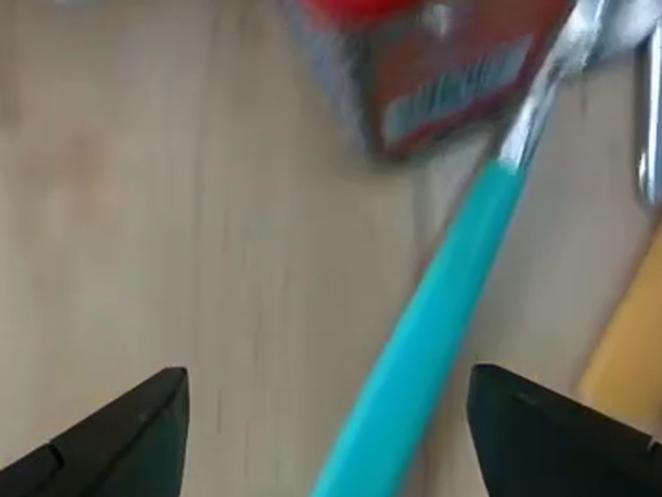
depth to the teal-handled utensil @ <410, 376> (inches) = 5.8
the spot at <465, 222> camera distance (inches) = 6.0
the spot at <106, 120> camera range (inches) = 6.3
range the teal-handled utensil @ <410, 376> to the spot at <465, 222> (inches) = 1.6
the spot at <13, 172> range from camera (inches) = 6.3
